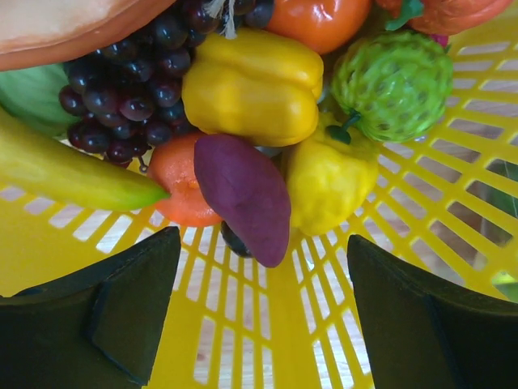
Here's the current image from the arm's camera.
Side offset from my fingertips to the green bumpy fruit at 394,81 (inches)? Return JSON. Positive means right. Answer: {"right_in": 3.0}
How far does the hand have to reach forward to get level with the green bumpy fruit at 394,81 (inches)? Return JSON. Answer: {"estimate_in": 3.7}
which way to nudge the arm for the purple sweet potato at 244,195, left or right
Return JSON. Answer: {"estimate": "left"}
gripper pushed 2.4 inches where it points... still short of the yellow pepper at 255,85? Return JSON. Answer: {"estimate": true}
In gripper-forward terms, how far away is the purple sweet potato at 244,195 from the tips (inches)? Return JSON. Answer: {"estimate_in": 1.3}
